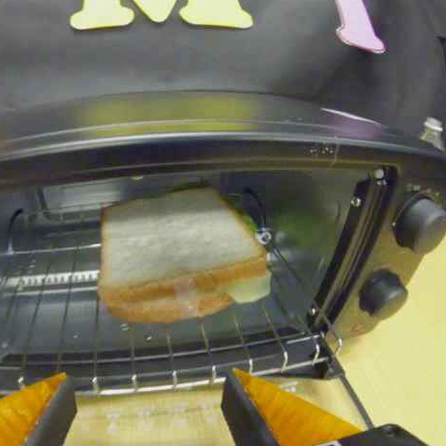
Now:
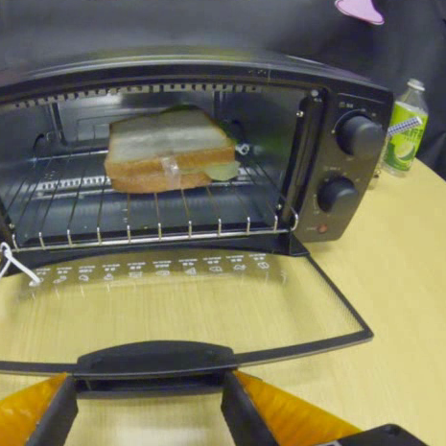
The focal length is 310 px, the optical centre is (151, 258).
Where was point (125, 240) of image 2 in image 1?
[126, 358]
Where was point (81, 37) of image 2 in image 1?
[65, 81]
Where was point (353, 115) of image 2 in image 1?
[418, 199]
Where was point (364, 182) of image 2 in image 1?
[411, 273]
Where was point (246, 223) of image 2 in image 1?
[272, 330]
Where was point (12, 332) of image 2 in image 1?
out of view
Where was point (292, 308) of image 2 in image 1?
hidden
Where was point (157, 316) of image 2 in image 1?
out of view
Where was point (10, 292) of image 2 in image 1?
out of view
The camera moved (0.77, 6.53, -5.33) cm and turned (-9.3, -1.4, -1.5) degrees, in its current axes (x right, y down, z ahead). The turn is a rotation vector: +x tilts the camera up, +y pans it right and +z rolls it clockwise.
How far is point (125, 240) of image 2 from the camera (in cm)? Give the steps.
Same point in image 1: (126, 358)
Lens distortion: too large to triangulate
Depth: about 25.5 cm
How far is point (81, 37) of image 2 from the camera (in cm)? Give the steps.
Same point in image 1: (65, 81)
Lens distortion: too large to triangulate
Depth: about 43.5 cm
